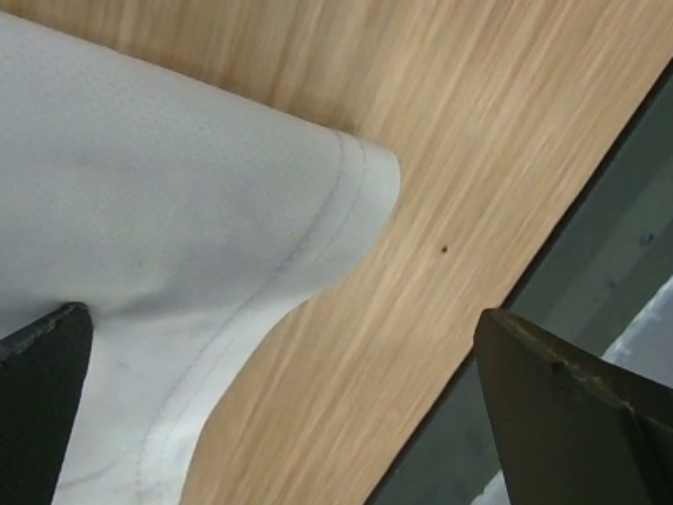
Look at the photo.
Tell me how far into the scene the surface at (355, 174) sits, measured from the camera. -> Roughly 0.154 m.
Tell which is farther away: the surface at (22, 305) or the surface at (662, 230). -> The surface at (662, 230).
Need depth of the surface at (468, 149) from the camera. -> Roughly 0.180 m.
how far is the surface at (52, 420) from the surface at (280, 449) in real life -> Roughly 0.136 m.
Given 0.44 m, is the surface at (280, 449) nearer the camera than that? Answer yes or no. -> Yes.
